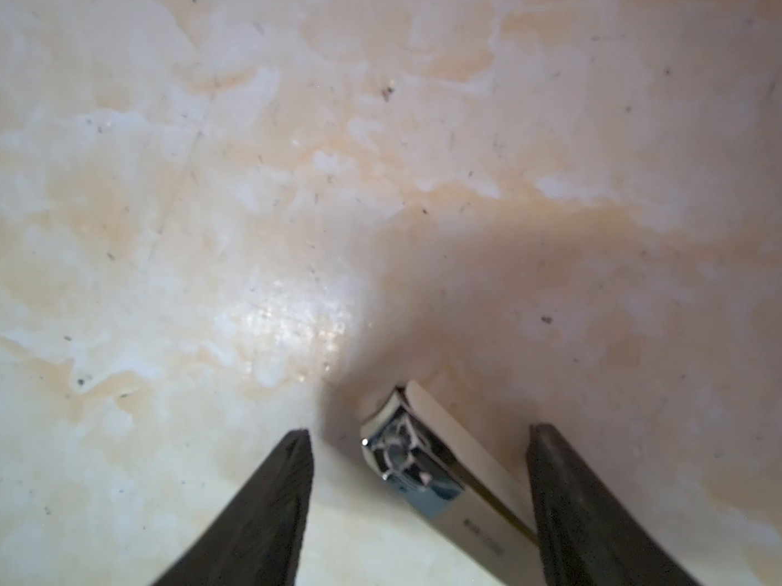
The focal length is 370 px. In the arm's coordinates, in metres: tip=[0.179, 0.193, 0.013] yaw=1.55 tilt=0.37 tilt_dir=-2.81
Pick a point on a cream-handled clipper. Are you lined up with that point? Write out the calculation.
Cream-handled clipper: at (421, 451)
Spot straight below the gripper: (413, 463)
Offset right in the picture: about 0.002 m
Offset up in the picture: about 0.006 m
Picture right, in the arm's axes = (cos(yaw), sin(yaw)) = (cos(1.55), sin(1.55)) = (0.021, 1.000)
Picture up, in the arm's axes = (-sin(yaw), cos(yaw)) = (-1.000, 0.021)
Move = offset right * picture right + offset up * picture up = 0.002 * (0.021, 1.000) + 0.006 * (-1.000, 0.021) = (-0.006, 0.002) m
New position = tip + move = (0.179, 0.193) + (-0.006, 0.002) = (0.173, 0.195) m
Distance to move = sqrt((-0.006)^2 + 0.002^2) = 0.006 m
Lined up (within 0.02 m)? 0.006 < 0.02, so yes
